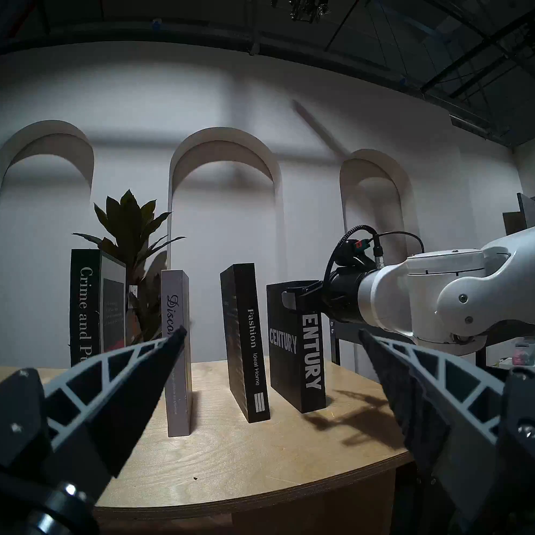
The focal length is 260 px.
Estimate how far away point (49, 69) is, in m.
1.495
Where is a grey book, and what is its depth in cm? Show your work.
Position in the image: (174, 279)
Edges: (173, 269), (179, 436)
Apparent span = sqrt((179 - 173)**2 + (436 - 269)**2) = 167 px
True span ~ 23.9 cm
Depth = focal length * true span / apparent span = 260 * 23.9 / 167 = 37.2 cm
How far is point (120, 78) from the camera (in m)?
1.668
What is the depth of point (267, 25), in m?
3.175
